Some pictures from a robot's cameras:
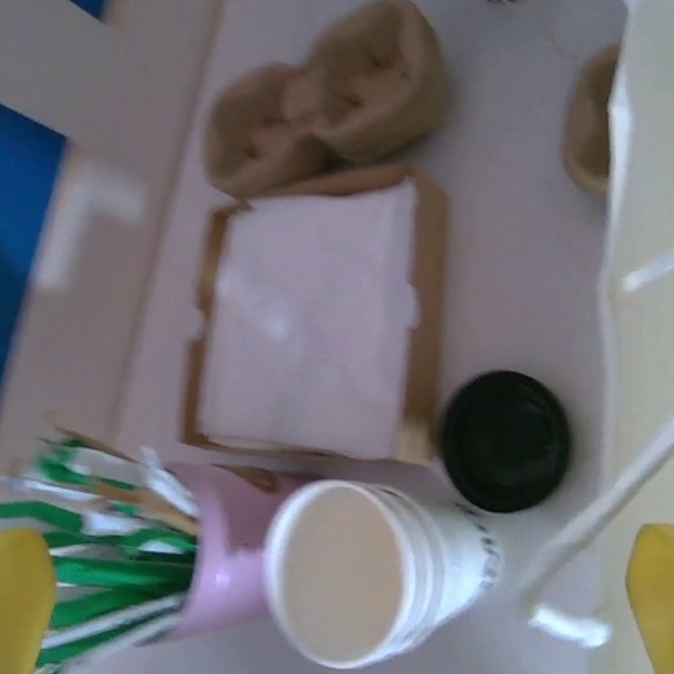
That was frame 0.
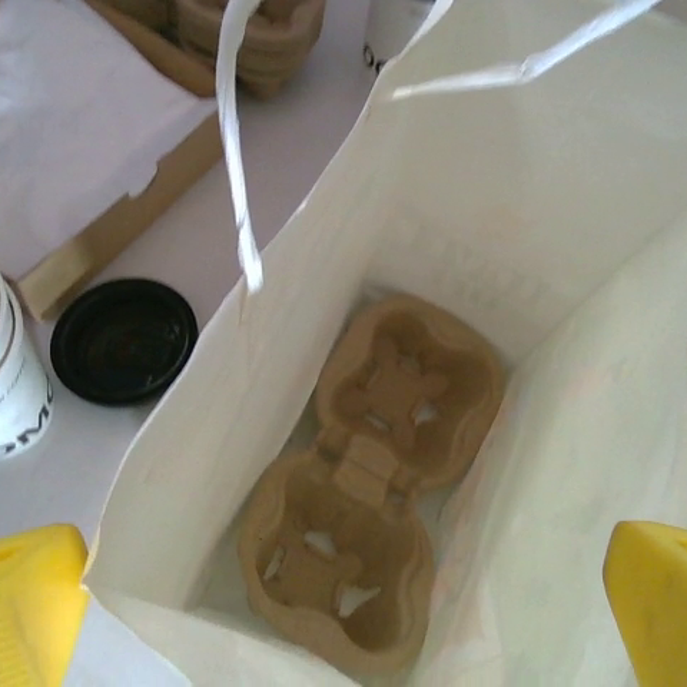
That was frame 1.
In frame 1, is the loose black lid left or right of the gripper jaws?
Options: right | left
left
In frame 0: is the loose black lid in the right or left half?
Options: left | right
right
